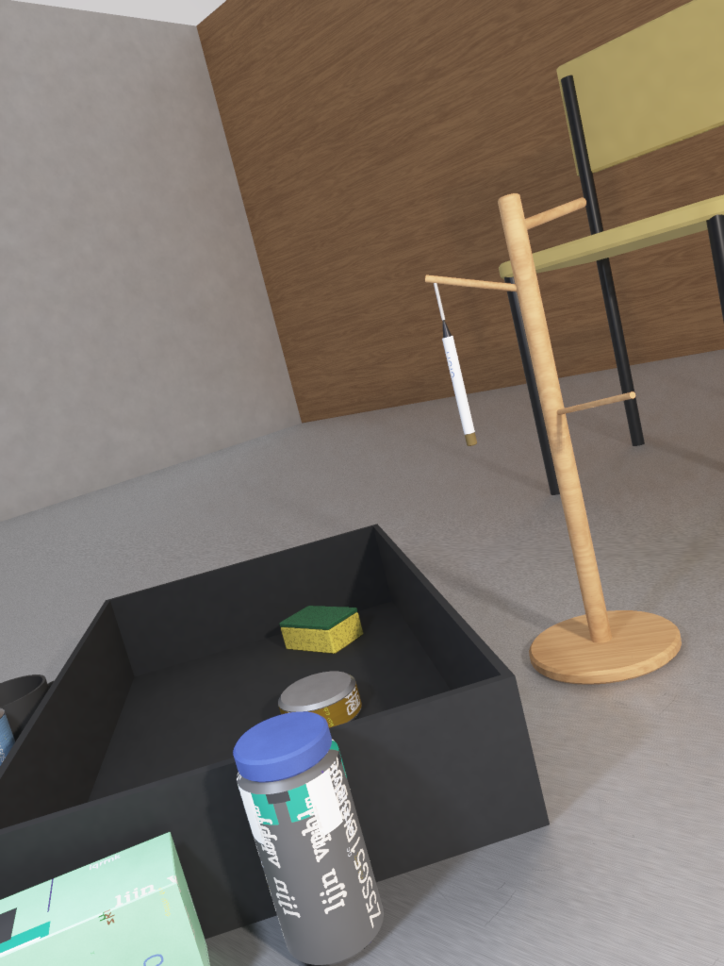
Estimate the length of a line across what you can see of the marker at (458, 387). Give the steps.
Real size ≈ 13.0 cm
Endpoints: (443, 320), (472, 444)
Size in the image = √((472 - 443)² + (444 - 320)²) = 127 px
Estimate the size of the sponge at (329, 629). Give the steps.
Real size ≈ 11.0 cm
Endpoints: (281, 627), (362, 631)
Size in the image = √((362 - 281)² + (631 - 627)²) = 81 px
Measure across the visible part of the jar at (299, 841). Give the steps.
Real size ≈ 6.6 cm
Endpoints: (258, 853), (360, 824)
Size in the image = √((360 - 258)² + (853 - 824)²) = 106 px
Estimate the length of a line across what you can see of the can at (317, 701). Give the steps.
Real size ≈ 8.1 cm
Endpoints: (281, 712), (357, 690)
Size in the image = √((357 - 281)² + (712 - 690)²) = 79 px
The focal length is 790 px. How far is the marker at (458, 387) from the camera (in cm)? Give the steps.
Distance from the camera = focal length · real size / size in the image = 790 · 13.0 / 127 = 80.9 cm
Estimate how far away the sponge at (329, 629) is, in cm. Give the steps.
Distance from the camera = focal length · real size / size in the image = 790 · 11.0 / 81 = 107.3 cm
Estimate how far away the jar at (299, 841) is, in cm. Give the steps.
Distance from the camera = focal length · real size / size in the image = 790 · 6.6 / 106 = 49.2 cm
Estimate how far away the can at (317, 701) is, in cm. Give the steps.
Distance from the camera = focal length · real size / size in the image = 790 · 8.1 / 79 = 81.0 cm
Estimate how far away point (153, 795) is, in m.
0.533
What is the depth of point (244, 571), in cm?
112.2
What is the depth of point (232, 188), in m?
4.911
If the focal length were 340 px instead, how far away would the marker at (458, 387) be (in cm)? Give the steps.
Distance from the camera = focal length · real size / size in the image = 340 · 13.0 / 127 = 34.8 cm
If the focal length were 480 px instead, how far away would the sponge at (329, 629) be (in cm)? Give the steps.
Distance from the camera = focal length · real size / size in the image = 480 · 11.0 / 81 = 65.2 cm
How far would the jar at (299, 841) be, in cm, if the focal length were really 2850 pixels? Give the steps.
Distance from the camera = focal length · real size / size in the image = 2850 · 6.6 / 106 = 177.5 cm
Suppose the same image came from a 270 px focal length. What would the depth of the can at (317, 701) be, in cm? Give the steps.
Distance from the camera = focal length · real size / size in the image = 270 · 8.1 / 79 = 27.7 cm
